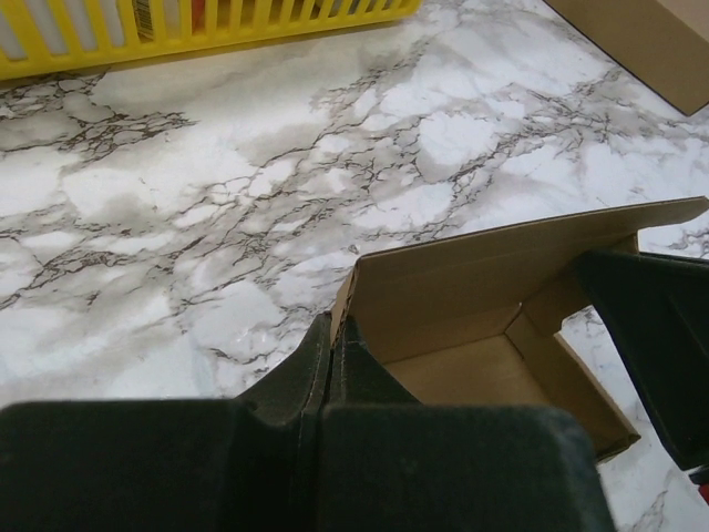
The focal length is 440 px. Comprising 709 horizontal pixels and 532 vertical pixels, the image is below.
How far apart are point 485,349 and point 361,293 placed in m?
0.128

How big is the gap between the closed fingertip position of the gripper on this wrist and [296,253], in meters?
0.096

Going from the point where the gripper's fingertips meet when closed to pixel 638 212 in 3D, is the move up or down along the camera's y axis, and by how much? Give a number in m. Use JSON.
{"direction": "up", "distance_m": 0.039}

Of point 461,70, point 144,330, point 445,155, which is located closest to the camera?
point 144,330

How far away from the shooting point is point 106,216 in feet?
0.708

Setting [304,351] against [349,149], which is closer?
[304,351]

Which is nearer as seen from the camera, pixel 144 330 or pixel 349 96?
pixel 144 330

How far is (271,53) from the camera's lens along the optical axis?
28.5cm

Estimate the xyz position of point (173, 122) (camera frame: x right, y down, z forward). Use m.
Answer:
(-0.105, -0.085, 0.246)

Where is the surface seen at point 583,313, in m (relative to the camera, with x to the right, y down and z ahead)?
(0.145, 0.027, 0.276)

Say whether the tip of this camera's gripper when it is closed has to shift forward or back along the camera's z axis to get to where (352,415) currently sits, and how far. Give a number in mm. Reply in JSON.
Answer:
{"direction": "back", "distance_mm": 116}

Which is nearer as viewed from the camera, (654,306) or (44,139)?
(654,306)

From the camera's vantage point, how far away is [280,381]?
0.291 ft

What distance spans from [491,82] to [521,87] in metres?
0.027

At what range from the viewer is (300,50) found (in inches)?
11.53

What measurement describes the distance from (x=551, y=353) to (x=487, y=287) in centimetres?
7.7

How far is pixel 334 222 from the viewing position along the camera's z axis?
250 mm

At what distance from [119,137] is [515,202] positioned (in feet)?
0.809

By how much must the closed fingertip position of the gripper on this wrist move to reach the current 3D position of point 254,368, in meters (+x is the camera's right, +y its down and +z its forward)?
(-0.043, 0.028, 0.060)

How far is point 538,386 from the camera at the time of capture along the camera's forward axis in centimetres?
23.5

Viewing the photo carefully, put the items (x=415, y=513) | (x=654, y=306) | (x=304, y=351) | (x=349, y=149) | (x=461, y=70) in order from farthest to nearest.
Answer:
(x=461, y=70), (x=349, y=149), (x=654, y=306), (x=304, y=351), (x=415, y=513)

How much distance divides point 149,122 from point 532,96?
281 mm

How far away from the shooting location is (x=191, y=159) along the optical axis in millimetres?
240

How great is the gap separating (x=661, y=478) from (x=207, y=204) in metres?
0.300

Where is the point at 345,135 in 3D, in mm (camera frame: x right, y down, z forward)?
(-8, -86, 276)

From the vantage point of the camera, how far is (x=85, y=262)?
0.673 ft

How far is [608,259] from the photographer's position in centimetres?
16.5
